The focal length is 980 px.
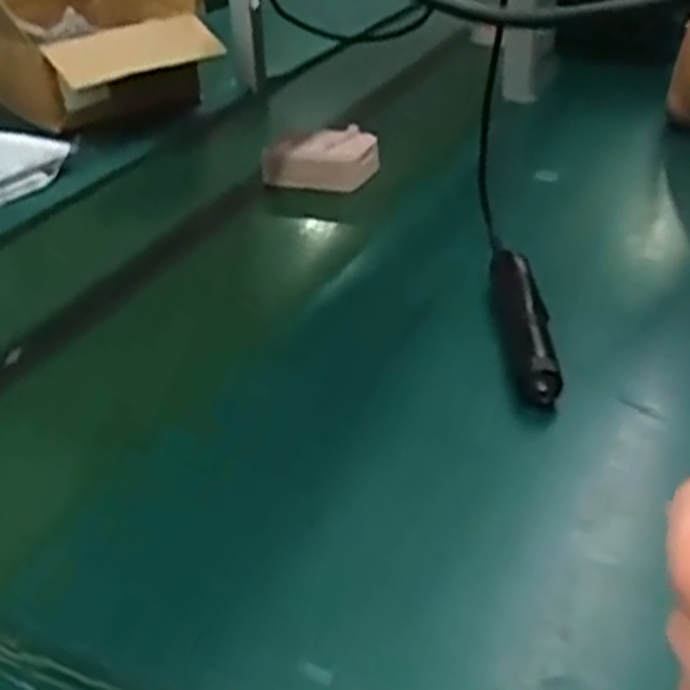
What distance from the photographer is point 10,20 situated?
4.247ft

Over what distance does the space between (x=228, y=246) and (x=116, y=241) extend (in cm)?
16.3

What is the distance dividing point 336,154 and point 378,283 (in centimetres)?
24.6

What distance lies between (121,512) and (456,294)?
380 mm

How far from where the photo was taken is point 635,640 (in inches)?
21.21

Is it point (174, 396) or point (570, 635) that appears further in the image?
point (174, 396)

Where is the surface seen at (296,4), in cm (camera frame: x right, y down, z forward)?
(-6.8, -47.8, 135.1)

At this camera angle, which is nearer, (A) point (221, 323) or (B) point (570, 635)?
(B) point (570, 635)

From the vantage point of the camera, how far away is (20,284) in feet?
3.676

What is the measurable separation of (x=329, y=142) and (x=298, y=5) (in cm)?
29.4

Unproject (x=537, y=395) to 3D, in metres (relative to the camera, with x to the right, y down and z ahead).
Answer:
(0.145, 0.037, 0.753)

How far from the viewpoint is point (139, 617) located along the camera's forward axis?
0.726m

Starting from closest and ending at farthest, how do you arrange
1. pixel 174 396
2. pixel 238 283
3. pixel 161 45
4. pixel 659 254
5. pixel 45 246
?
1. pixel 174 396
2. pixel 238 283
3. pixel 45 246
4. pixel 161 45
5. pixel 659 254

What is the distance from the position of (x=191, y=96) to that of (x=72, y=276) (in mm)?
445

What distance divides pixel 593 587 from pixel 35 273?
75.5 cm

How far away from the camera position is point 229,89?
152.9 centimetres

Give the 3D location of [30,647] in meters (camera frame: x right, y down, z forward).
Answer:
(-0.179, 0.172, 0.559)

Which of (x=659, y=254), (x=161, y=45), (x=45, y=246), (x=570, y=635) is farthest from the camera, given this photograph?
(x=659, y=254)

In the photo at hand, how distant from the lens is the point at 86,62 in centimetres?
128.4

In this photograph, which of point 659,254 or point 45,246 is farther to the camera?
point 659,254

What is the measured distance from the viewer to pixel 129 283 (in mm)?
939

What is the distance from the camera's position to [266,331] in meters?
0.899

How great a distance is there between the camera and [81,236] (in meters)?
1.085
